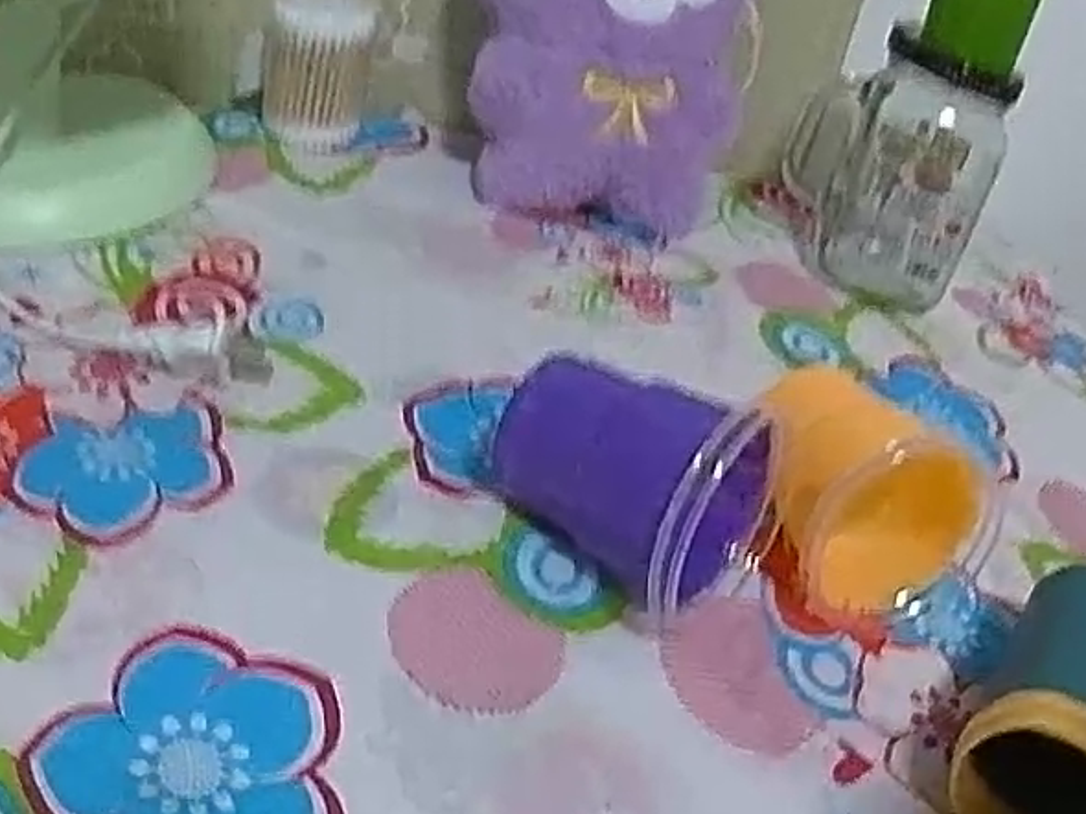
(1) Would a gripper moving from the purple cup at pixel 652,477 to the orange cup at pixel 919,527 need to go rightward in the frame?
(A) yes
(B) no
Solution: A
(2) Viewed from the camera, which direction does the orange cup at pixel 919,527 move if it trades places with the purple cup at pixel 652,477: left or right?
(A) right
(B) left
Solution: B
